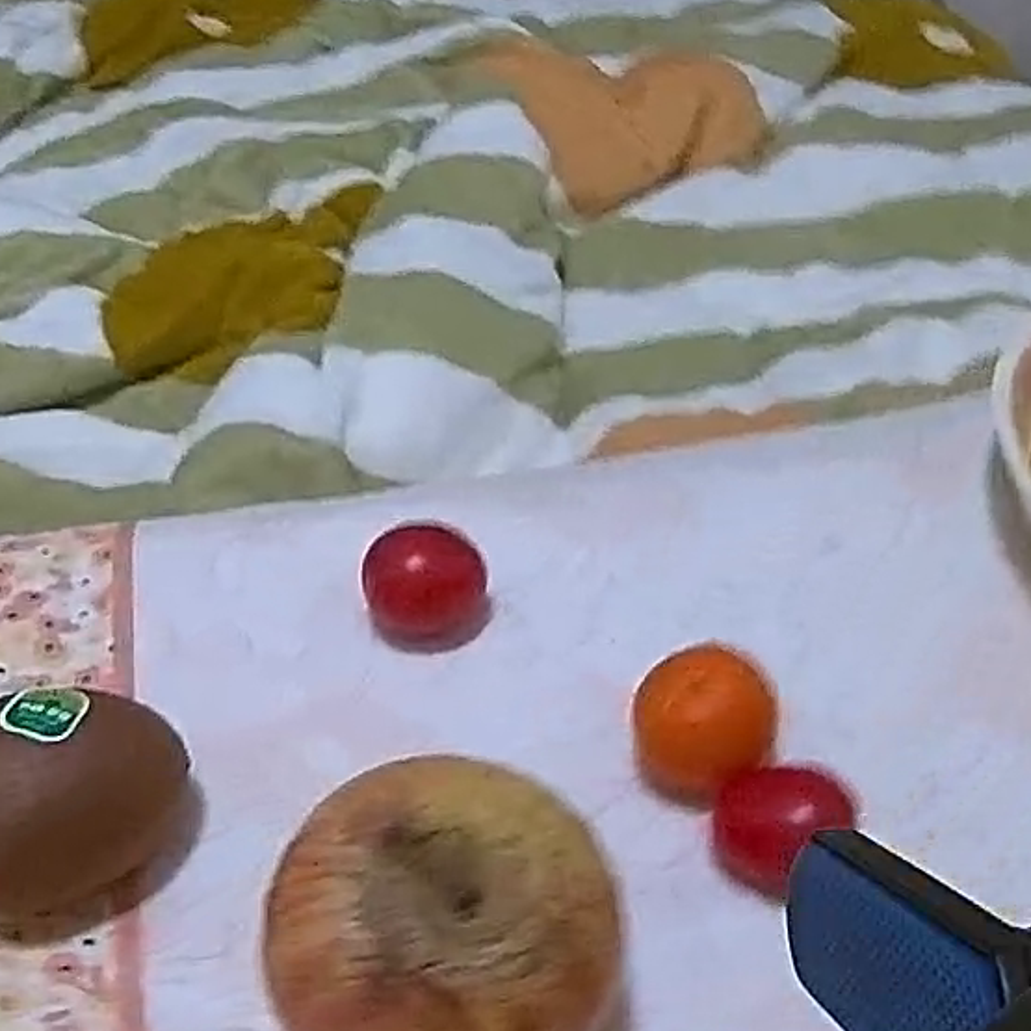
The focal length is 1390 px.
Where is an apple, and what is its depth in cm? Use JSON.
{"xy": [443, 933], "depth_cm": 24.3}
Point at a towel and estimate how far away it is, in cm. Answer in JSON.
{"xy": [1015, 729], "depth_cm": 34.1}
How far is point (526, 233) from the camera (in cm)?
83.6
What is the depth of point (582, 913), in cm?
25.2
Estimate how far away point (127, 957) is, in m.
0.303
